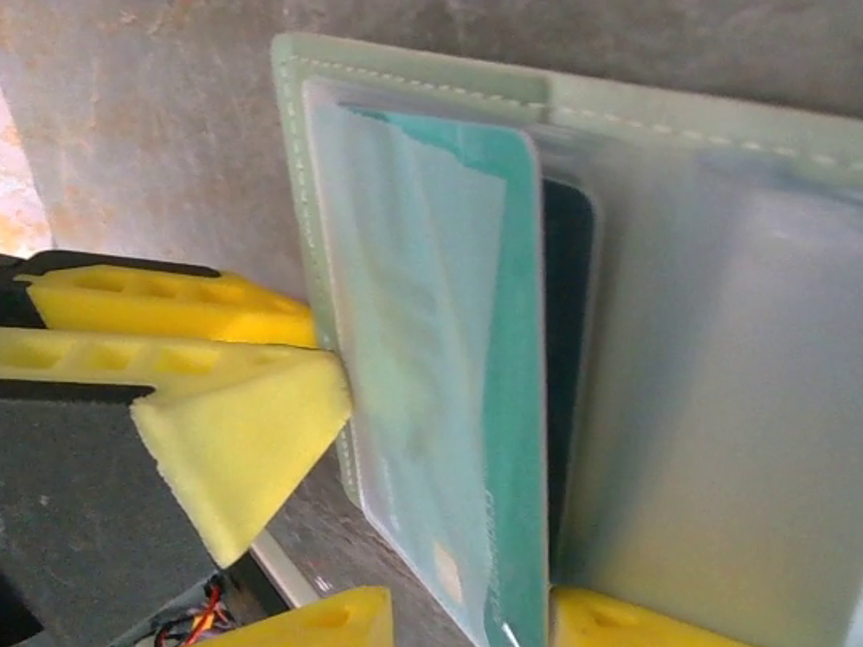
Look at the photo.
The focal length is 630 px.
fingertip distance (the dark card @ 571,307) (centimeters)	5
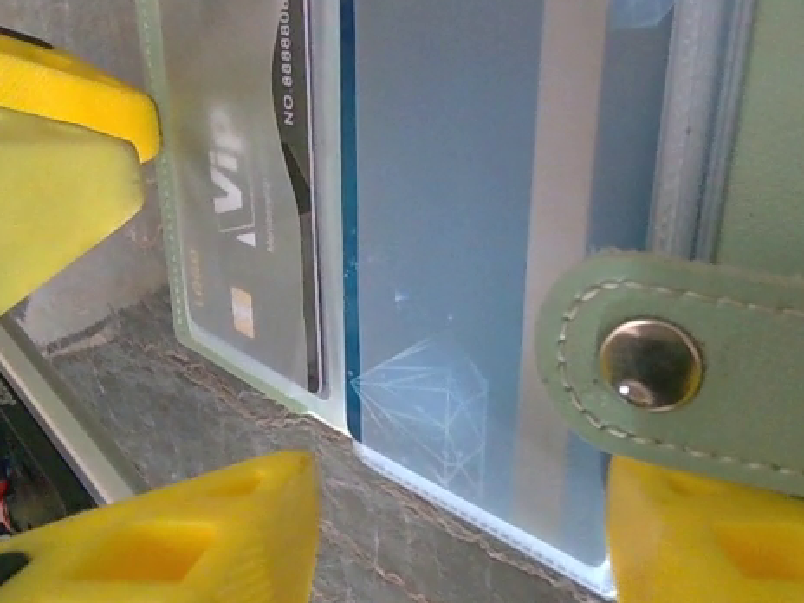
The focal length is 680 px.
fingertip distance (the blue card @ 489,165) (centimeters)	4
